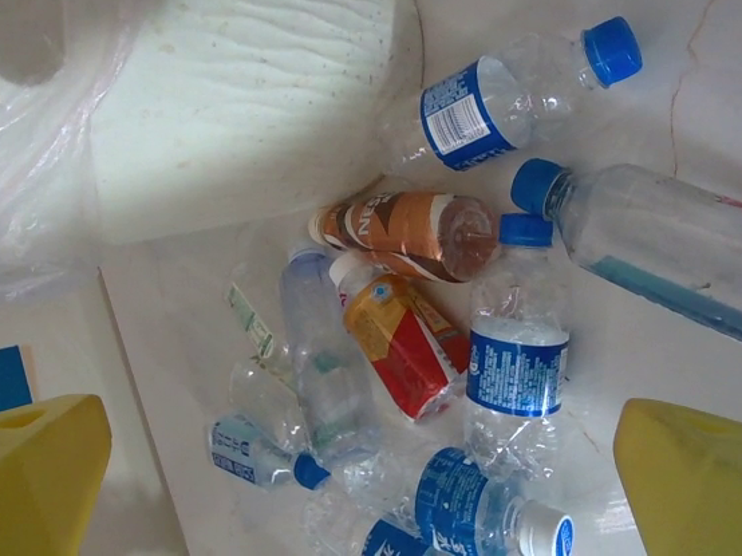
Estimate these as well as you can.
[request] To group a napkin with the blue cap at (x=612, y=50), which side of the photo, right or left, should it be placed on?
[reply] Right
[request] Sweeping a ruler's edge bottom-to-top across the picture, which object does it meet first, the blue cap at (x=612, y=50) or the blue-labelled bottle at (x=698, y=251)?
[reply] The blue-labelled bottle
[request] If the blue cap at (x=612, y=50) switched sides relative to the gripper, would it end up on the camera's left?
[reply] Yes
